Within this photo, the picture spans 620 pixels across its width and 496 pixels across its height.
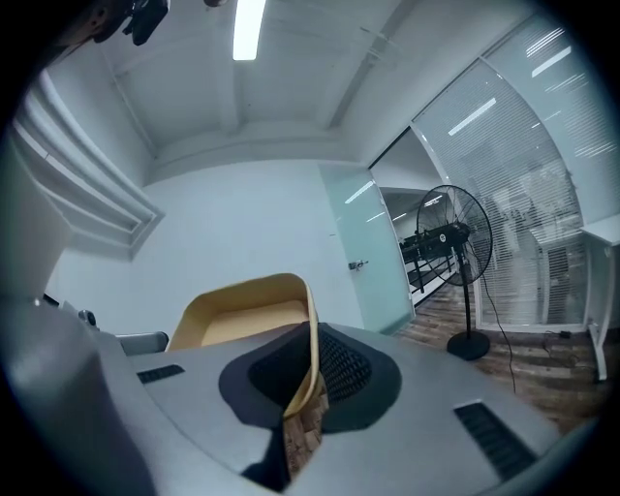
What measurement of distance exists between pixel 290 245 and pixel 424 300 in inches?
110.69

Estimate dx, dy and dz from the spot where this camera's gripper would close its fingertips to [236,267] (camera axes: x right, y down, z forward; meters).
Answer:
(-0.807, 0.149, 1.372)

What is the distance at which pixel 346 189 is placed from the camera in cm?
209.5

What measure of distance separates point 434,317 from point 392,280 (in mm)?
916

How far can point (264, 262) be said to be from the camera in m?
1.58

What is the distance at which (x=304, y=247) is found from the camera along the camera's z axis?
68.54 inches

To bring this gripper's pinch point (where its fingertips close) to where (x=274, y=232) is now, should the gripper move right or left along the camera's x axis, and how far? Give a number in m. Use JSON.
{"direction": "left", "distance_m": 0.432}

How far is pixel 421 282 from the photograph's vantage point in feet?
8.87

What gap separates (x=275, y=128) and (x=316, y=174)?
1.29 metres

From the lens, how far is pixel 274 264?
160.3 cm

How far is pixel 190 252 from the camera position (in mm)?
1358

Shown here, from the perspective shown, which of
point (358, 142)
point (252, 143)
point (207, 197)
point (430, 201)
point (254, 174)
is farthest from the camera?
point (358, 142)

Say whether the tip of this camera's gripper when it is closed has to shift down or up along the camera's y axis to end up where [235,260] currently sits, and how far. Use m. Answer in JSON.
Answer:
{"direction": "down", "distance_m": 0.067}

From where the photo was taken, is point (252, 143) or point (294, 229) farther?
point (252, 143)

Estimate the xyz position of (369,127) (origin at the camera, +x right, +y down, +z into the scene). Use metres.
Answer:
(0.963, -2.055, 1.972)

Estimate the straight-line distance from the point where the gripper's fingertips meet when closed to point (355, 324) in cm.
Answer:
192.6

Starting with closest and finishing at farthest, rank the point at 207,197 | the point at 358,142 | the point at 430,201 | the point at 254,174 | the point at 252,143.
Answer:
the point at 430,201
the point at 207,197
the point at 254,174
the point at 252,143
the point at 358,142

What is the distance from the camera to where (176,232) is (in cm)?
134.1

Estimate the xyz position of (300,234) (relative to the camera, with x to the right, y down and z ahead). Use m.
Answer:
(-0.140, -0.171, 1.759)

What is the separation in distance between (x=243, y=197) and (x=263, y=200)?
25.4cm

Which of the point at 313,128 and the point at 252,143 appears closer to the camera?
the point at 252,143

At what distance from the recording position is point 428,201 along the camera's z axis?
1133 millimetres

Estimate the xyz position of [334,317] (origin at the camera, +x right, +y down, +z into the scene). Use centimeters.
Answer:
(26.7, 81.9, 166.5)

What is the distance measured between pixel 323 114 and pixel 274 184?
185.0cm

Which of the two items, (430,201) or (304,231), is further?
(304,231)

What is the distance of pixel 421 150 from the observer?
154.4 cm

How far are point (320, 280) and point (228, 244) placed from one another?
44.30 inches
